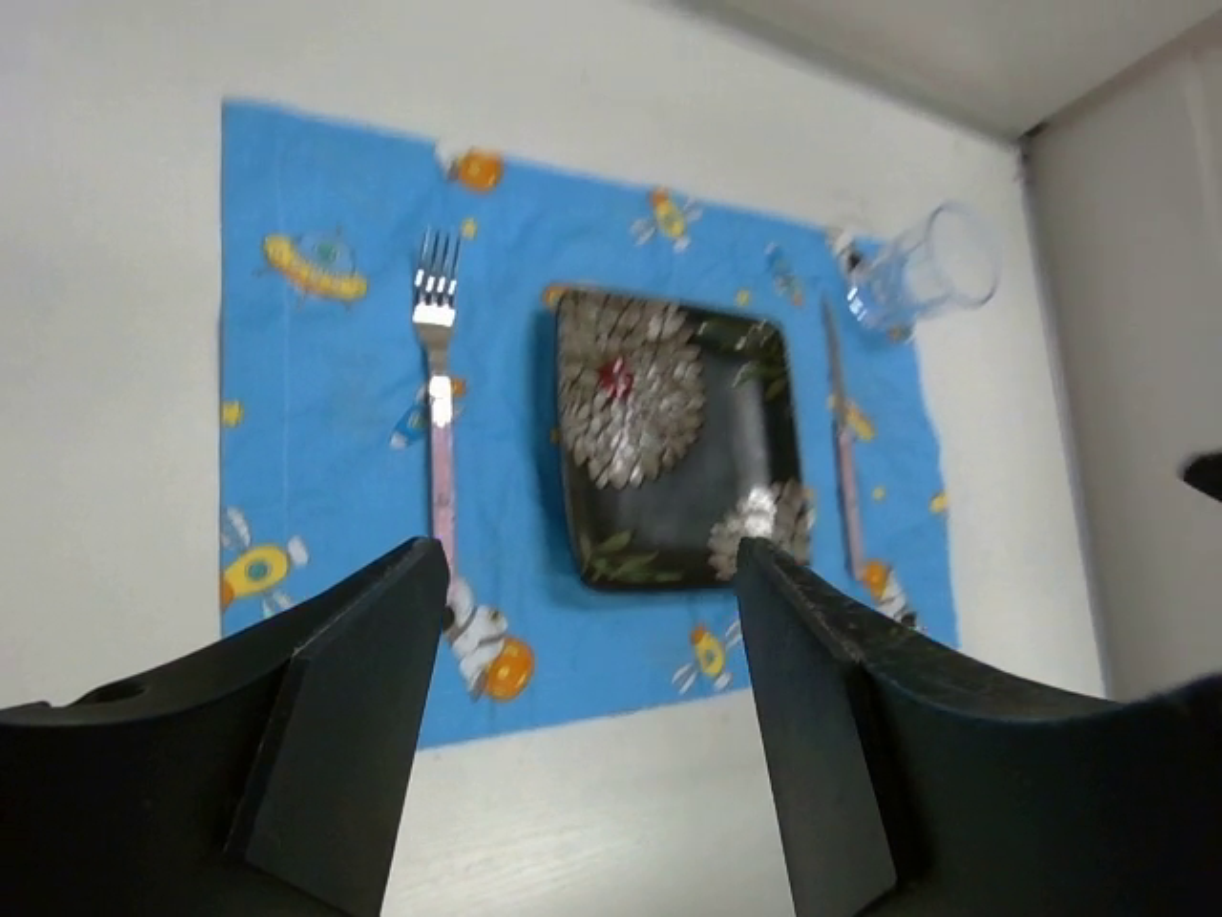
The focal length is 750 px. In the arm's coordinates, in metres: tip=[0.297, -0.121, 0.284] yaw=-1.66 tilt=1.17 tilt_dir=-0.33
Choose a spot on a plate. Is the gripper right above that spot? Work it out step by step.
Plate: pixel (680, 467)
Going straight down, the gripper lands at: (339, 603)
Error right in the image: about 0.212 m
Error up in the image: about 0.094 m
Image right, in the arm's axes = (cos(yaw), sin(yaw)) = (cos(-1.66), sin(-1.66)) = (-0.089, -0.996)
Image up, in the arm's axes = (-sin(yaw), cos(yaw)) = (0.996, -0.089)
Move = error right * image right + error up * image up = 0.212 * (-0.089, -0.996) + 0.094 * (0.996, -0.089) = (0.075, -0.220) m
New position = tip + move = (0.297, -0.121) + (0.075, -0.220) = (0.372, -0.341) m
Distance to move = sqrt(0.075^2 + (-0.220)^2) = 0.232 m
Lined up (within 0.02 m)? 0.232 >= 0.02, so no
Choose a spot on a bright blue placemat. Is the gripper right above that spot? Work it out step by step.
Bright blue placemat: pixel (329, 201)
Going straight down, the gripper lands at: (339, 603)
Error right in the image: about -0.023 m
Error up in the image: about 0.226 m
Image right, in the arm's axes = (cos(yaw), sin(yaw)) = (cos(-1.66), sin(-1.66)) = (-0.089, -0.996)
Image up, in the arm's axes = (-sin(yaw), cos(yaw)) = (0.996, -0.089)
Move = error right * image right + error up * image up = -0.023 * (-0.089, -0.996) + 0.226 * (0.996, -0.089) = (0.227, 0.003) m
New position = tip + move = (0.297, -0.121) + (0.227, 0.003) = (0.524, -0.118) m
Distance to move = sqrt(0.227^2 + 0.003^2) = 0.227 m
Lined up (within 0.02 m)? 0.227 >= 0.02, so no
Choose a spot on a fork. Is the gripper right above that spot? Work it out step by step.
Fork: pixel (434, 285)
Going straight down, the gripper lands at: (339, 603)
Error right in the image: about 0.039 m
Error up in the image: about 0.188 m
Image right, in the arm's axes = (cos(yaw), sin(yaw)) = (cos(-1.66), sin(-1.66)) = (-0.089, -0.996)
Image up, in the arm's axes = (-sin(yaw), cos(yaw)) = (0.996, -0.089)
Move = error right * image right + error up * image up = 0.039 * (-0.089, -0.996) + 0.188 * (0.996, -0.089) = (0.184, -0.056) m
New position = tip + move = (0.297, -0.121) + (0.184, -0.056) = (0.481, -0.177) m
Distance to move = sqrt(0.184^2 + (-0.056)^2) = 0.192 m
Lined up (within 0.02 m)? 0.192 >= 0.02, so no
